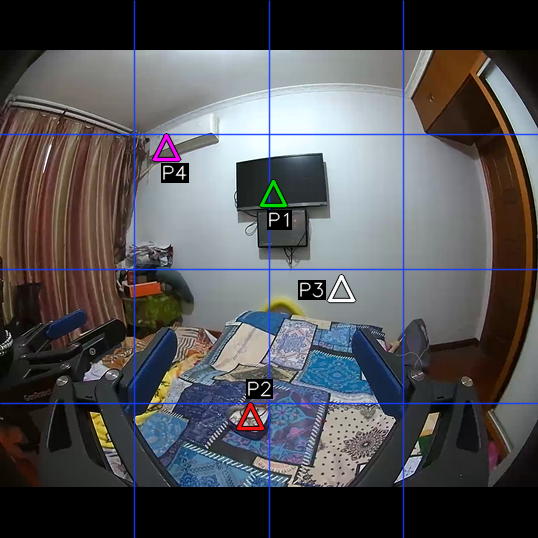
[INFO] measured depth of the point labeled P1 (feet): 5.1
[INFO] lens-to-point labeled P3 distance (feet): 5.2
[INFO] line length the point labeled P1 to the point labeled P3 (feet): 3.1
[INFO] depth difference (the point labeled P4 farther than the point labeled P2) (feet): 4.4
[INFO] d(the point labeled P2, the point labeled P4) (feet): 7.7
